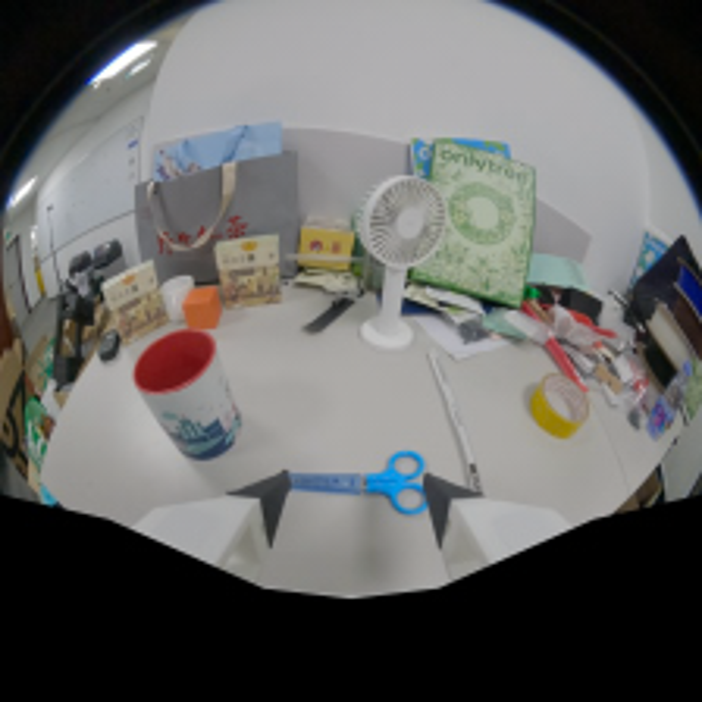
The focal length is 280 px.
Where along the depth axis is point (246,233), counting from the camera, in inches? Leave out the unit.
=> 16
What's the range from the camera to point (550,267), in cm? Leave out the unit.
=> 47
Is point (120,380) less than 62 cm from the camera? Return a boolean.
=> True
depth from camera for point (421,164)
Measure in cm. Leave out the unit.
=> 42
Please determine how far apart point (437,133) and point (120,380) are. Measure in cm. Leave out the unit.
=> 71
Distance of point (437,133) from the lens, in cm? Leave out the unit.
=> 40
